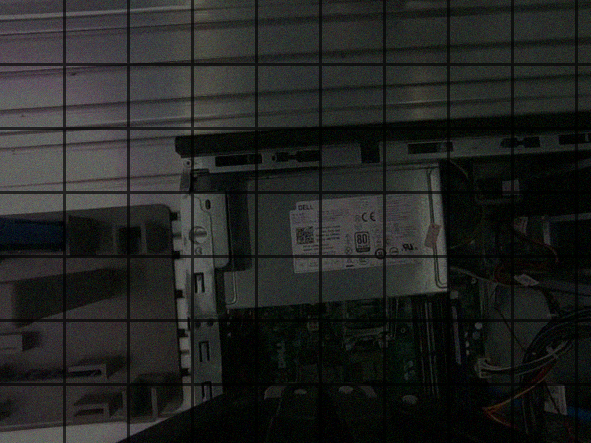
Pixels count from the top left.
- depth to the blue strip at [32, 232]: 29.0 cm
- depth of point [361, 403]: 10.3 cm
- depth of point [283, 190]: 22.0 cm
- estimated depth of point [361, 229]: 22.1 cm
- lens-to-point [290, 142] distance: 21.0 cm
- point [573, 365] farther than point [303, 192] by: 16.0 cm
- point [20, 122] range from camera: 37.8 cm
